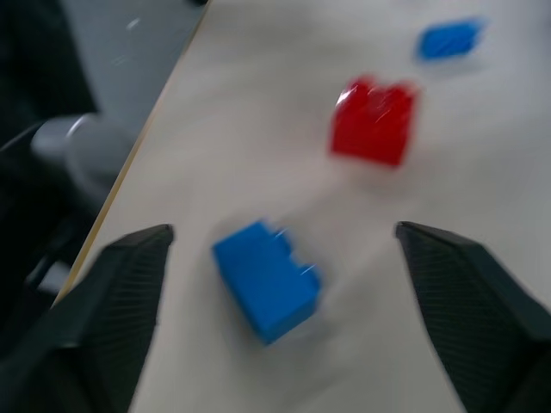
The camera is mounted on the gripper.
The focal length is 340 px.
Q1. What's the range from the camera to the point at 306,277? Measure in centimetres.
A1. Estimated at 9.8 cm.

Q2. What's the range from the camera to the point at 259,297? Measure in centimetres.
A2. Estimated at 9.5 cm.

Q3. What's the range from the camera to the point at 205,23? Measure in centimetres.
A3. Estimated at 22.1 cm.

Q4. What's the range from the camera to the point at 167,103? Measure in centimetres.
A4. Estimated at 17.5 cm.

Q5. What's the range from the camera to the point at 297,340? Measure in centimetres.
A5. Estimated at 10.4 cm.

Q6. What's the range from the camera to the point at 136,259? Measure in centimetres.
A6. Estimated at 7.3 cm.

